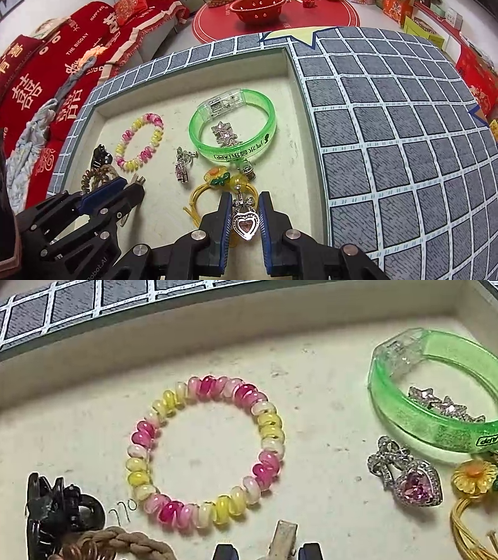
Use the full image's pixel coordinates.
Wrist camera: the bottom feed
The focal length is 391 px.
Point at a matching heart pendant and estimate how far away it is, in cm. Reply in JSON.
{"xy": [414, 482], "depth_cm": 13.7}
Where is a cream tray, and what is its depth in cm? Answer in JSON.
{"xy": [202, 302], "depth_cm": 17.4}
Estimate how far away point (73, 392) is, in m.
0.180
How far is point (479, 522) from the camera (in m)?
0.137
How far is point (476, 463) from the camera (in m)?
0.143
